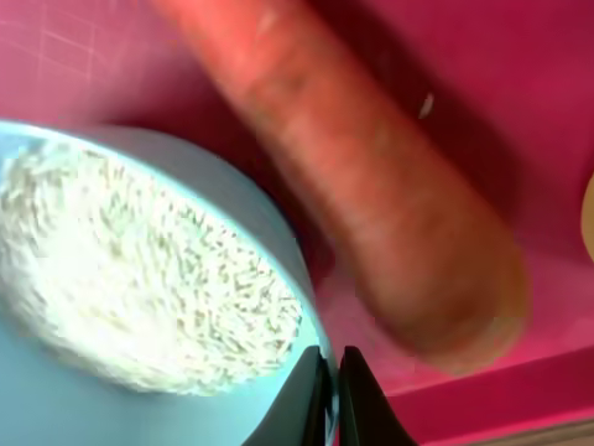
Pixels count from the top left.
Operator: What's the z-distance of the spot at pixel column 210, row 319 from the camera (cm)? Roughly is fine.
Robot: Roughly 12 cm.
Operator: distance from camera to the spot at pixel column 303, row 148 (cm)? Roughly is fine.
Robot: Roughly 8 cm.
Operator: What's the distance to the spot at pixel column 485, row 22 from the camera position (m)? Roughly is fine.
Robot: Roughly 0.09 m.
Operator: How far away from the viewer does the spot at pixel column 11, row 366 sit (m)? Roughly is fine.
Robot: Roughly 0.13 m.
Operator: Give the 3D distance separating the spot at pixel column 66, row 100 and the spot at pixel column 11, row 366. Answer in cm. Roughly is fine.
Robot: Roughly 8 cm.
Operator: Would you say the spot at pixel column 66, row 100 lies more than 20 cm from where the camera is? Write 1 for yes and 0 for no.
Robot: 0
